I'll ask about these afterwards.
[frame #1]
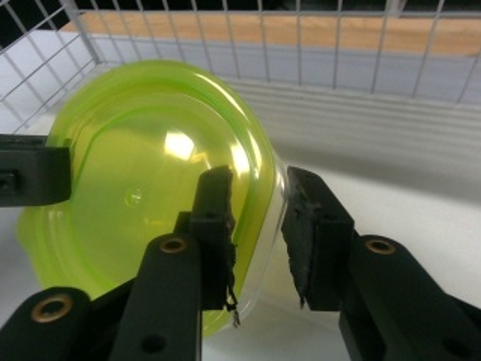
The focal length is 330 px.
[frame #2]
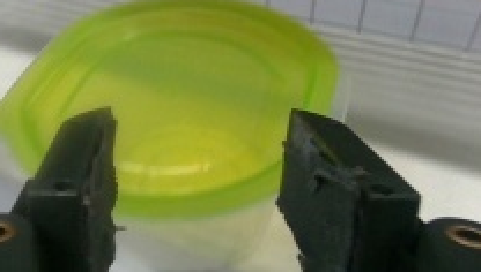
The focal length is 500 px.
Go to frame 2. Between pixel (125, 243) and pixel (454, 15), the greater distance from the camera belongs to pixel (454, 15).
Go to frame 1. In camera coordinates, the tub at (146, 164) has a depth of 125 millimetres.
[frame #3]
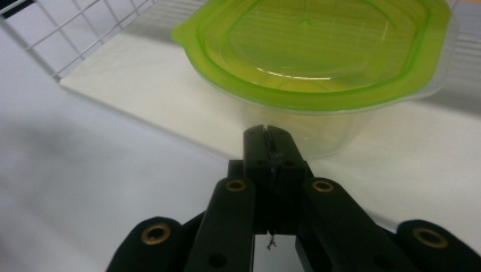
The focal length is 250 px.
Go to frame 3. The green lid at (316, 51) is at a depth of 182 millimetres.
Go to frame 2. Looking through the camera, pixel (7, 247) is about 64 millimetres away.
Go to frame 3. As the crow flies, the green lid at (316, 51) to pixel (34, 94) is 248 millimetres.
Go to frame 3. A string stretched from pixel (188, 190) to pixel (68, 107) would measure 139 millimetres.
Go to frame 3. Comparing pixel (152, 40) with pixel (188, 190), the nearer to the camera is pixel (188, 190).
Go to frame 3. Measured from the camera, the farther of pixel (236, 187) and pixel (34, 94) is pixel (34, 94).
